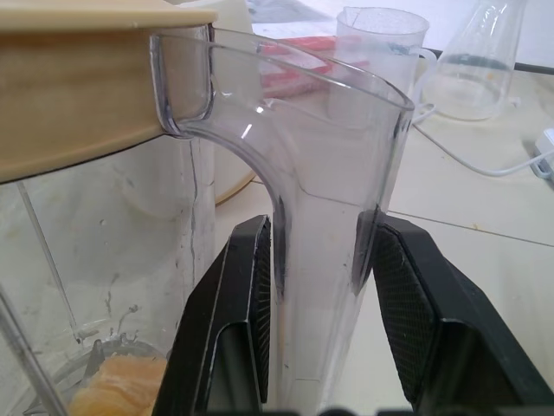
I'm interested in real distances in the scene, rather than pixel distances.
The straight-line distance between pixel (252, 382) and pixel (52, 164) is 6 cm.
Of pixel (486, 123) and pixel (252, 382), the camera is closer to pixel (252, 382).
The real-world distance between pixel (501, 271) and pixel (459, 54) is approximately 28 cm.
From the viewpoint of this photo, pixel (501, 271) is 24 cm away.
